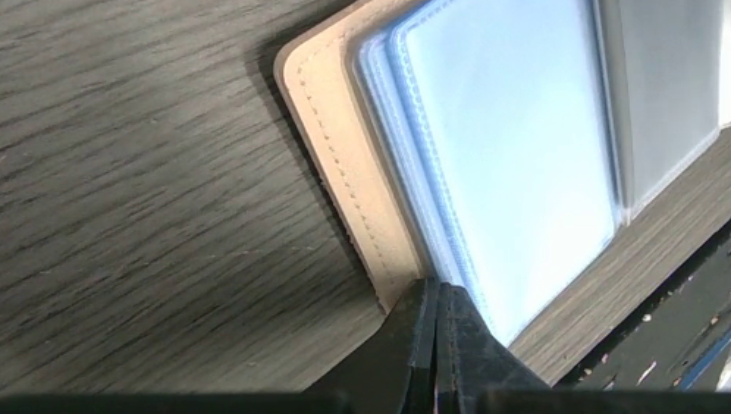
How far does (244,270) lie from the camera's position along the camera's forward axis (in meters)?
0.12

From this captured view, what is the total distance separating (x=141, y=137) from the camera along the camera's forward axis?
0.11 m

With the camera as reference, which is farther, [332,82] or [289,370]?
[289,370]

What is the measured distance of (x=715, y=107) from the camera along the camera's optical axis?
19.8 cm

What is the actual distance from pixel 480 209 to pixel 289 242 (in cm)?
4.4

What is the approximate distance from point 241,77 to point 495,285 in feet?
0.26

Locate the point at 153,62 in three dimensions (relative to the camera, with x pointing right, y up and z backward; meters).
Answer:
(-0.033, 0.023, -0.105)

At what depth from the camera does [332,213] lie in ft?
0.43

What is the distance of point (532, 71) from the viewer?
5.53 inches

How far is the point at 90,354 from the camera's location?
0.11m

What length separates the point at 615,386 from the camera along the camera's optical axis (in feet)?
0.78

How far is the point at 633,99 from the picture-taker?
168 millimetres

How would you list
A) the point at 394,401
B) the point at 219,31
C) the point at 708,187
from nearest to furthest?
the point at 394,401 < the point at 219,31 < the point at 708,187

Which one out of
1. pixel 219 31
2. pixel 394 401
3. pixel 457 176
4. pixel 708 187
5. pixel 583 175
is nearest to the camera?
pixel 394 401

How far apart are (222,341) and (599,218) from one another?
0.11m

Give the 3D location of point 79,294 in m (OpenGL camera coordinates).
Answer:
(-0.046, -0.014, -0.109)

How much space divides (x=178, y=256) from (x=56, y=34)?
41mm

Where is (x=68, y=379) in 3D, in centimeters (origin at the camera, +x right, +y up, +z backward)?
(-4.9, -2.9, -11.2)

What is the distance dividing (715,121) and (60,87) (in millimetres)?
192

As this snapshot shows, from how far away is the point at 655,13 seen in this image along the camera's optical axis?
0.533ft

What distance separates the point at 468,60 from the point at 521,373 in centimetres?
6.7

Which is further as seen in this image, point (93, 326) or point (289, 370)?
point (289, 370)

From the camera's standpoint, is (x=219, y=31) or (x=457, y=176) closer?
(x=219, y=31)
